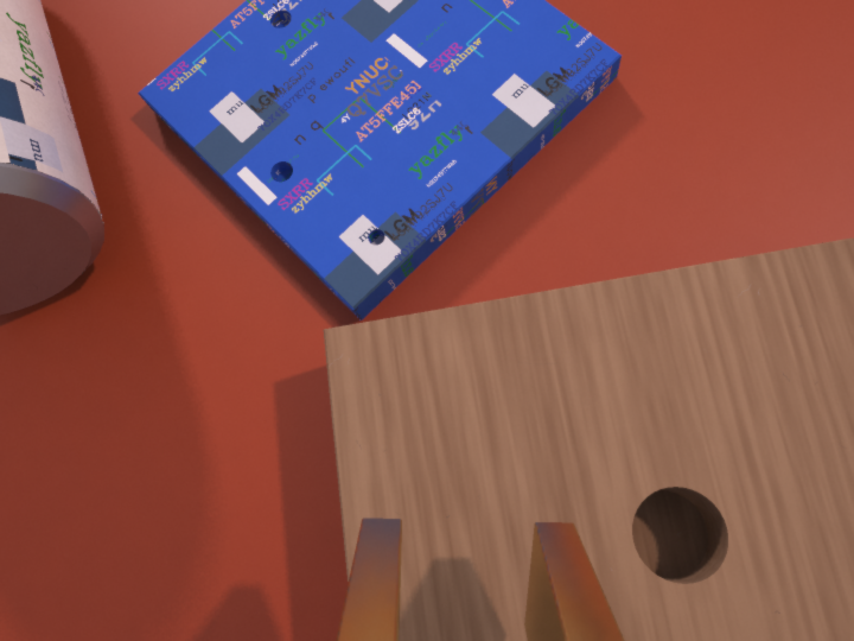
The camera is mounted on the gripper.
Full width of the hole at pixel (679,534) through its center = 2 centimeters
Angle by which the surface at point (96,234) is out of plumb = 19°
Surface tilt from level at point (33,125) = 72°
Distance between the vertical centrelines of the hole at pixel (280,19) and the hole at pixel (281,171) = 5 centimeters
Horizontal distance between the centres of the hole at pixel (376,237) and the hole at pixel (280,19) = 8 centimeters
